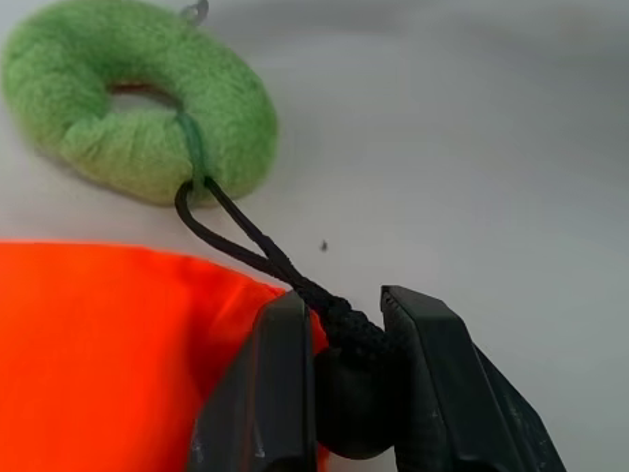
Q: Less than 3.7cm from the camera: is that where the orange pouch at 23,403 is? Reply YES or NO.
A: NO
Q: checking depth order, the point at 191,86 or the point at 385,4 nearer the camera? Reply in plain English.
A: That would be the point at 191,86.
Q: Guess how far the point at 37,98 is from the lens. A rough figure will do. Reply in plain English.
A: Close to 14cm.
